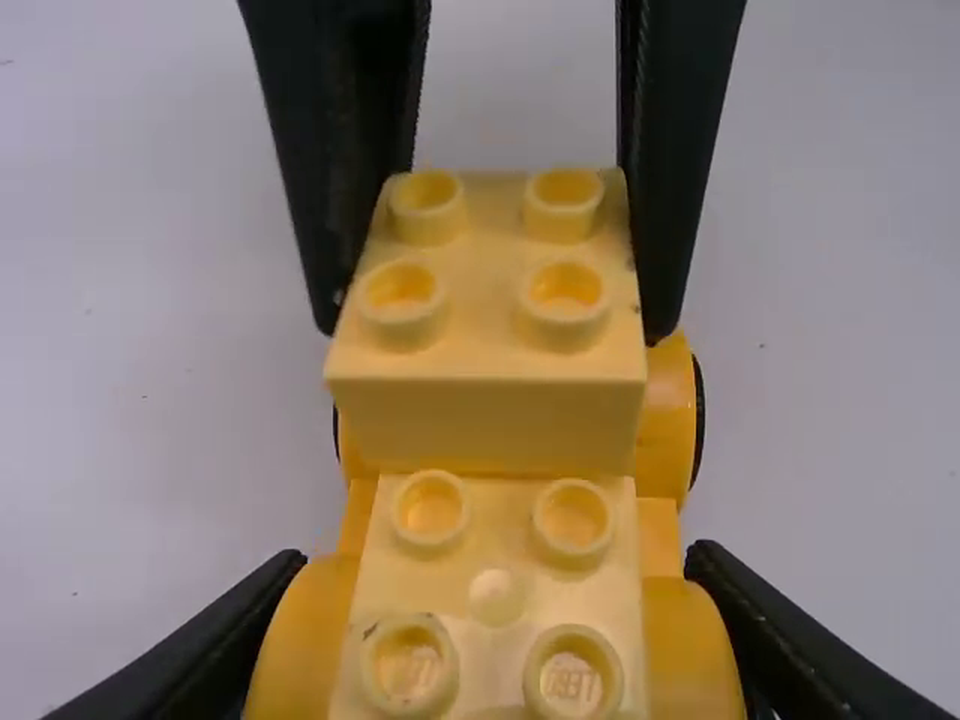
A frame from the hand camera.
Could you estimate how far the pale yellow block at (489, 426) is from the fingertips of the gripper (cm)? Approximately 4cm.
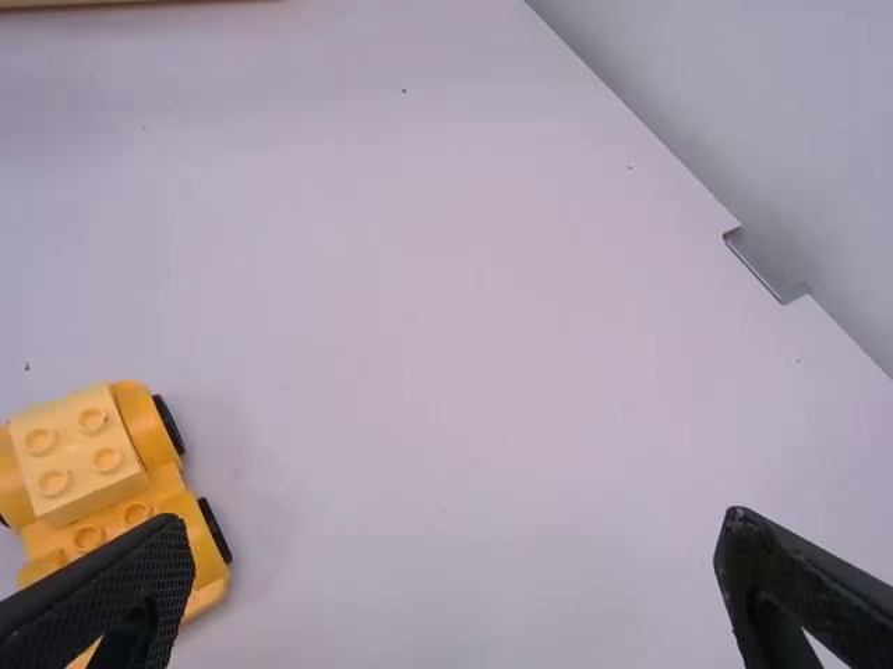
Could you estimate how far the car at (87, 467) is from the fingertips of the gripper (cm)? Approximately 15cm.
